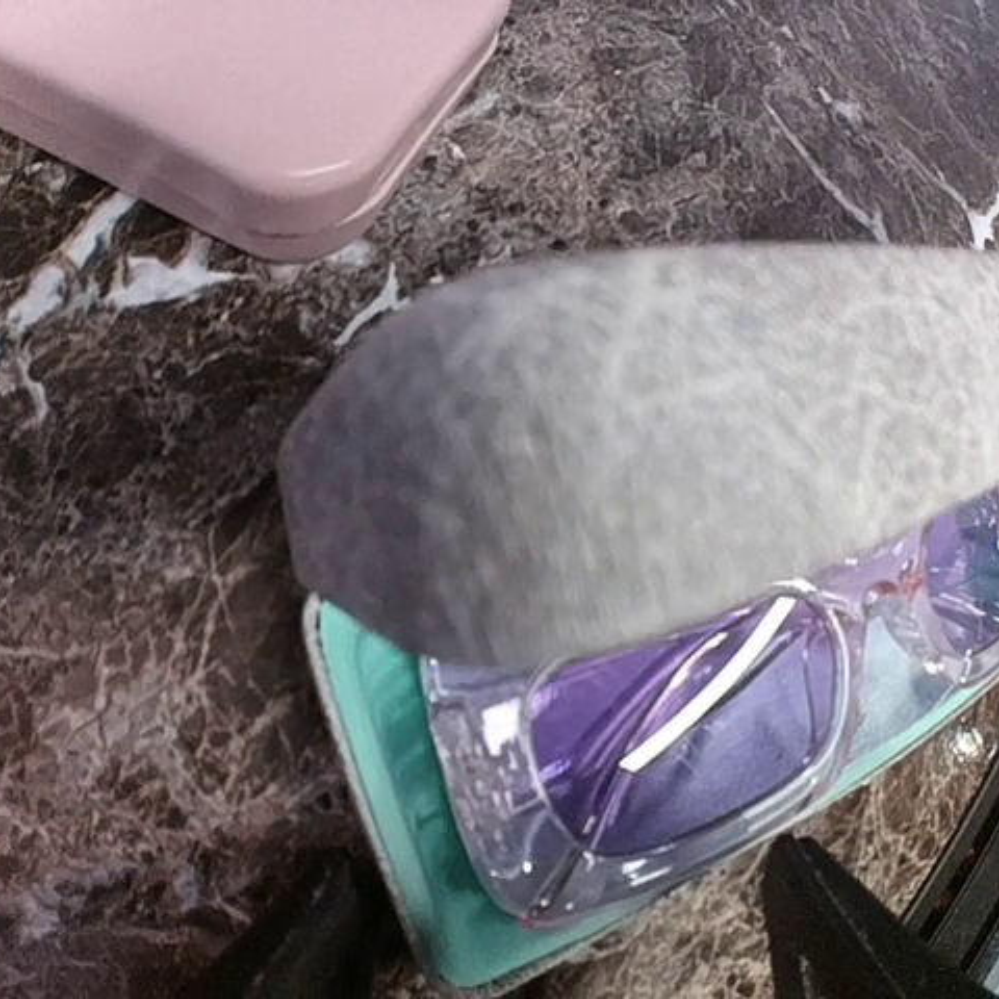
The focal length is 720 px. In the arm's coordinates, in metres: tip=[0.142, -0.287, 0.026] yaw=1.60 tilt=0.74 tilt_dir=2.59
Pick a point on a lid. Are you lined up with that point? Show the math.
Lid: at (265, 119)
Going straight down, the gripper lands at: (572, 881)
Gap right in the image: about -0.048 m
Gap up in the image: about 0.101 m
Image right, in the arm's axes = (cos(yaw), sin(yaw)) = (cos(1.60), sin(1.60)) = (-0.029, 1.000)
Image up, in the arm's axes = (-sin(yaw), cos(yaw)) = (-1.000, -0.029)
Move = gap right * image right + gap up * image up = -0.048 * (-0.029, 1.000) + 0.101 * (-1.000, -0.029) = (-0.100, -0.051) m
Target = tip + move = (0.142, -0.287) + (-0.100, -0.051) = (0.042, -0.338) m
Length of the move = sqrt((-0.100)^2 + (-0.051)^2) = 0.112 m
Lined up (within 0.02 m)? 0.112 >= 0.02, so no
